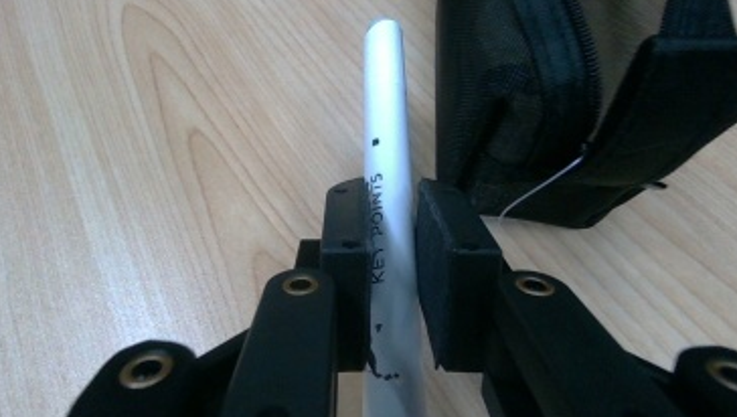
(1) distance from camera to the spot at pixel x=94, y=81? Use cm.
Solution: 17.6
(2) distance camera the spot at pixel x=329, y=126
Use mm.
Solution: 170
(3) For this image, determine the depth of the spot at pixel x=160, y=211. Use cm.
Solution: 14.8
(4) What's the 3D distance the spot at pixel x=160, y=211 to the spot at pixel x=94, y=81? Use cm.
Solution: 7.4
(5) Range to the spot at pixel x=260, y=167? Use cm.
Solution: 15.9
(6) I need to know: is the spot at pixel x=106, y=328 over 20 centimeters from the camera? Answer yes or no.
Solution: No
